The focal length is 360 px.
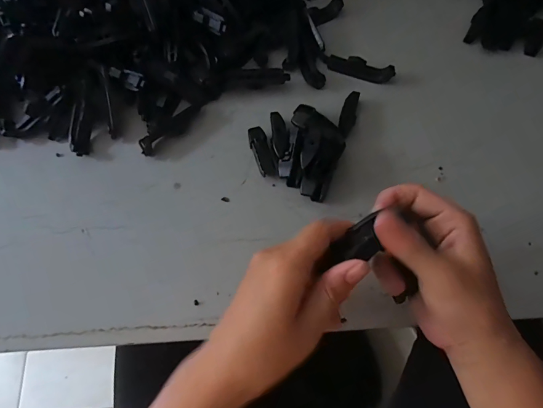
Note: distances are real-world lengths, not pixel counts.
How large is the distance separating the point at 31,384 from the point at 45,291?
2.178 feet

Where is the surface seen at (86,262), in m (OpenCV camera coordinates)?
(-0.157, 0.050, 0.303)

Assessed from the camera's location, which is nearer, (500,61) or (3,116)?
(3,116)

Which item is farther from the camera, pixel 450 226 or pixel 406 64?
pixel 406 64

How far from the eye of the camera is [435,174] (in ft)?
1.145

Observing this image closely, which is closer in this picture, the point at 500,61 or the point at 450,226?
the point at 450,226

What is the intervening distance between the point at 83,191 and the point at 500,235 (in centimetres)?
38.5

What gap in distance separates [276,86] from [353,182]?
0.420 ft

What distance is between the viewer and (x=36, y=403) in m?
0.763

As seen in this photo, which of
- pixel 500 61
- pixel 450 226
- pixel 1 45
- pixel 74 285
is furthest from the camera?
pixel 500 61

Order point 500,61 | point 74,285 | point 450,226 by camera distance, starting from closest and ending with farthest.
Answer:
point 450,226, point 74,285, point 500,61

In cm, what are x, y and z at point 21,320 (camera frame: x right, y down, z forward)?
(-19.8, 9.2, 28.3)

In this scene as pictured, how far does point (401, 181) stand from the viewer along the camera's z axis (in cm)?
34.9

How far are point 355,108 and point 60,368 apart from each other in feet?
2.740

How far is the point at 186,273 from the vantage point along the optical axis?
30.4cm

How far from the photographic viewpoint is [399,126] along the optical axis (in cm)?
36.2

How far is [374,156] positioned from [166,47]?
22.9 cm

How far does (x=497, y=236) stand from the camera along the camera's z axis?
0.329 m

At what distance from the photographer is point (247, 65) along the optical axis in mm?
375

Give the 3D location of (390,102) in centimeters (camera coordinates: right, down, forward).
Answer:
(12.2, -10.5, 36.8)

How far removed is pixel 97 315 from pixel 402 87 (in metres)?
0.361

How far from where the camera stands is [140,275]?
30.2cm

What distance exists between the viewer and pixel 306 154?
0.316 metres
